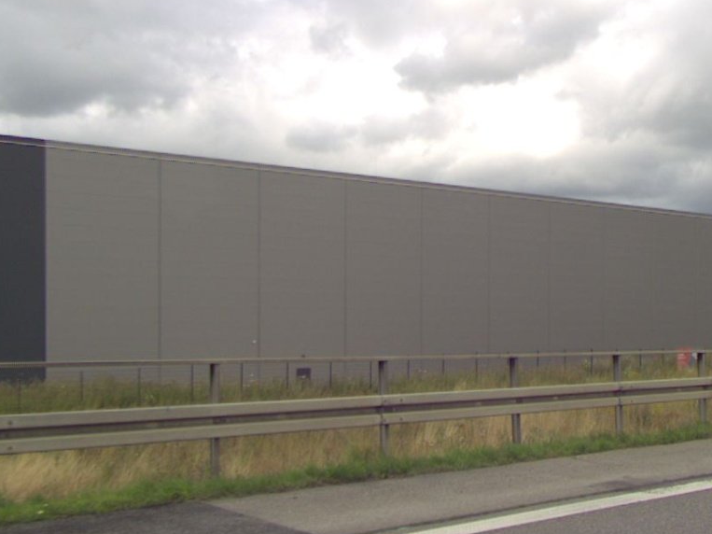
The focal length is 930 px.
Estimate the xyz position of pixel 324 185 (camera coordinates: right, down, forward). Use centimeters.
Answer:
(-226, -592, 7103)

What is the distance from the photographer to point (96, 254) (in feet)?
202

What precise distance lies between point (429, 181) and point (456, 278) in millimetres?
8147

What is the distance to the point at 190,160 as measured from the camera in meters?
65.4

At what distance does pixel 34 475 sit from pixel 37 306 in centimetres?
3762

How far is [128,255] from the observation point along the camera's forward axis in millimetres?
62848

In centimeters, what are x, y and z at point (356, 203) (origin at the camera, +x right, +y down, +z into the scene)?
(23, -474, 7270)

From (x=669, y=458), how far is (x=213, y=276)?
57.6 meters

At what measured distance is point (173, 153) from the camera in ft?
212

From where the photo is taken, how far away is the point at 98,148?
6202 centimetres

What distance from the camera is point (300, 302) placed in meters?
69.5

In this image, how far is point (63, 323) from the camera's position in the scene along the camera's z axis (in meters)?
60.4

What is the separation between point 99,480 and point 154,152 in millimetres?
42472

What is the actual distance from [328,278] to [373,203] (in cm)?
712

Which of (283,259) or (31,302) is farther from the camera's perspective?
(283,259)

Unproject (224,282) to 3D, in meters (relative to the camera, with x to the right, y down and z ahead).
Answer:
(-9.07, 1.10, 66.37)

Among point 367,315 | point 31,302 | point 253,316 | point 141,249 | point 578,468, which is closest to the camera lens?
point 578,468

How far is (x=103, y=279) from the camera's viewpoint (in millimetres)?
61846

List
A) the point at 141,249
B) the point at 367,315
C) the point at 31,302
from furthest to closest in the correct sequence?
1. the point at 367,315
2. the point at 141,249
3. the point at 31,302

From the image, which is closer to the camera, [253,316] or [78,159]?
[78,159]

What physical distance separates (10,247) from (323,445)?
3686 cm

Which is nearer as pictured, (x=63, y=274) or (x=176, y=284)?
(x=63, y=274)

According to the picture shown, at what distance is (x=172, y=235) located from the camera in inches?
2535
